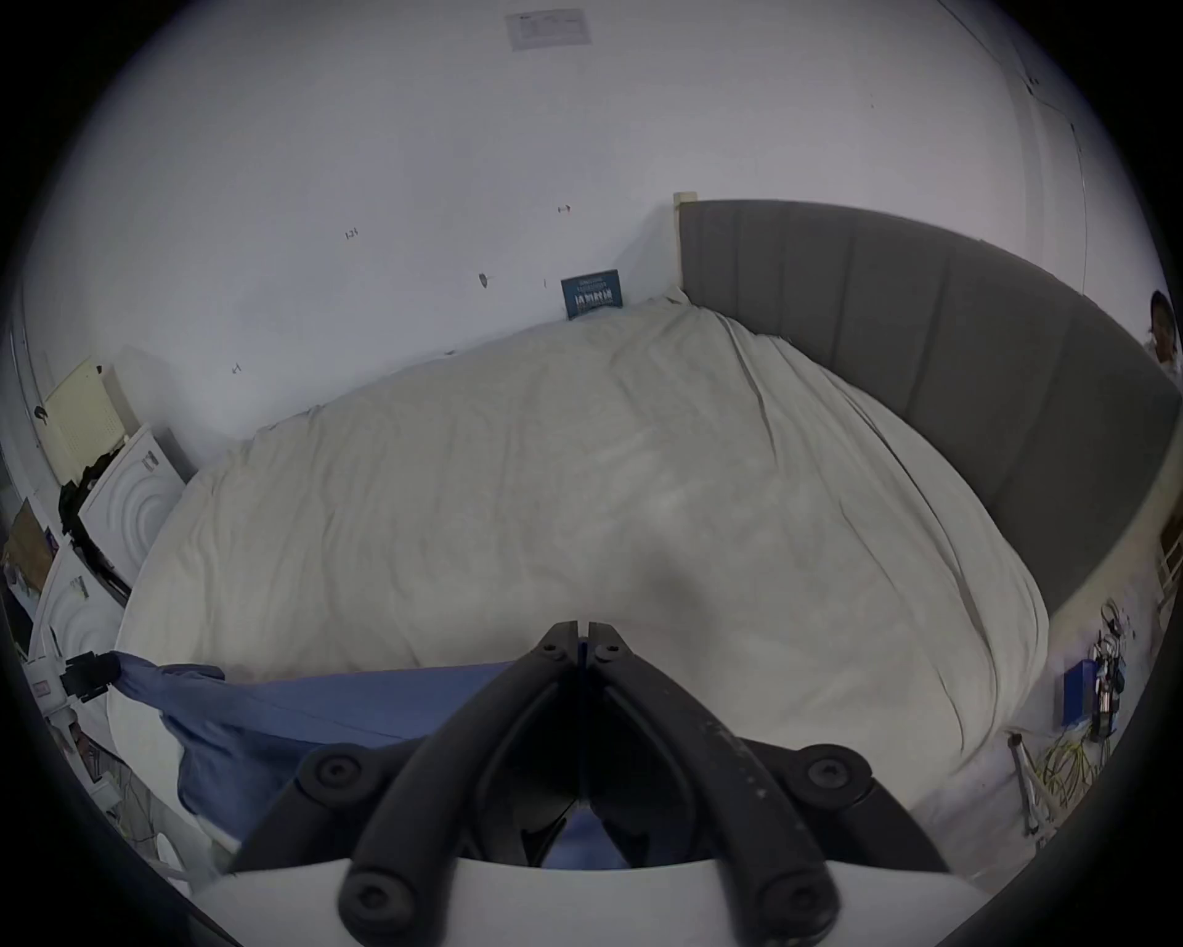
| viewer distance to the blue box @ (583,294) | 98 cm |
